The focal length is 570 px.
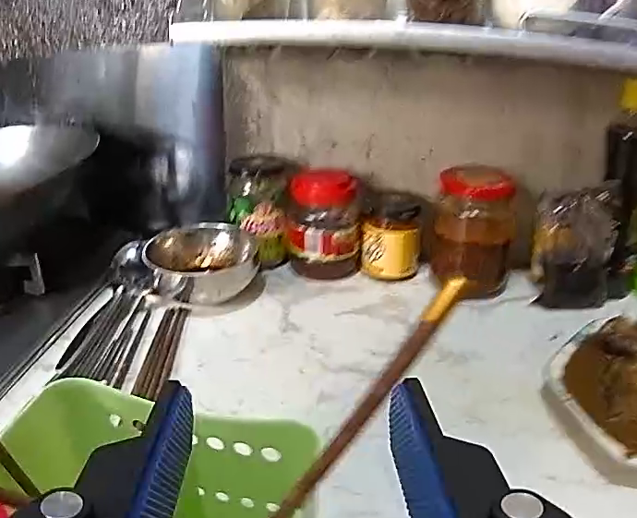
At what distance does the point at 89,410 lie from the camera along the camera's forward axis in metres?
0.275

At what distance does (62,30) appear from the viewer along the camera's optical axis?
643mm

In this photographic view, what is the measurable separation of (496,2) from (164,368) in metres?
0.462

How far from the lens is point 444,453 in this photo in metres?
0.096

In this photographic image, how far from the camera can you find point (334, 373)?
50.3cm

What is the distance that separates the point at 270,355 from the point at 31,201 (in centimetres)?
26.8

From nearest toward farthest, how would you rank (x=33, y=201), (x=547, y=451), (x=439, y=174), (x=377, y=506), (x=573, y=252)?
(x=377, y=506), (x=547, y=451), (x=33, y=201), (x=573, y=252), (x=439, y=174)

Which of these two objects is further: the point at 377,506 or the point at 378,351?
the point at 378,351

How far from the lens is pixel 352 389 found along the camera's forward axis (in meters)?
0.483

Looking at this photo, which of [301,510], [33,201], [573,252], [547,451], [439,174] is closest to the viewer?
[301,510]

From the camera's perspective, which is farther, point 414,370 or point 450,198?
point 450,198

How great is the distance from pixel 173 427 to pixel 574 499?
1.181 feet

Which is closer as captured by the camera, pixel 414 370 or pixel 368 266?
pixel 414 370

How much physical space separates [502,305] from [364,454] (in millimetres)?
276

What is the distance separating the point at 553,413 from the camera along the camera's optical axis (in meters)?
0.445

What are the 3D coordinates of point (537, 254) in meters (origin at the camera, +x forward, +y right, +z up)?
(0.623, 0.253, 0.005)

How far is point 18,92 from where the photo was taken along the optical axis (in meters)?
0.690

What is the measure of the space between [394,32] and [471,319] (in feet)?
0.980

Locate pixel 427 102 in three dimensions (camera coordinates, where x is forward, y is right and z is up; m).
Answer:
(0.620, 0.125, 0.177)

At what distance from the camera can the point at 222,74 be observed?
0.645m

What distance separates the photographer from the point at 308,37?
1.581ft

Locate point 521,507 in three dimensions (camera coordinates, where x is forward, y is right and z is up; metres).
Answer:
(0.078, 0.032, -0.038)

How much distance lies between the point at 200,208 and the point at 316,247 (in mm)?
180
